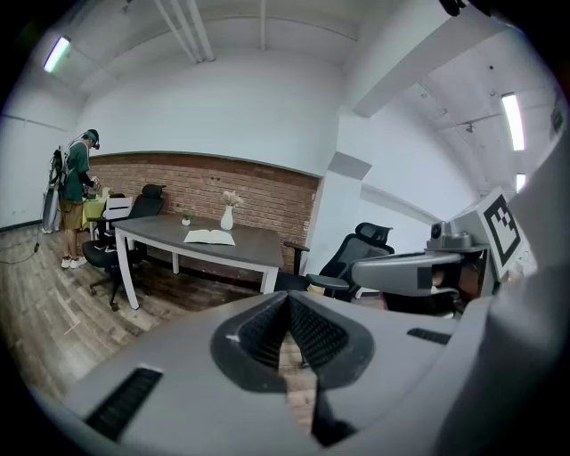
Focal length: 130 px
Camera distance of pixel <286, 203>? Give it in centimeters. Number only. 141.6
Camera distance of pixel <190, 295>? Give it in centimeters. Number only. 111.0
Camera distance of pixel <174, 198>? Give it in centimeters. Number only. 125.6
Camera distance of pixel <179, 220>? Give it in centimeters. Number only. 100.3
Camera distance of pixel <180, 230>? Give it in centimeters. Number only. 78.3
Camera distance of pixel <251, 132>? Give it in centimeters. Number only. 112.9
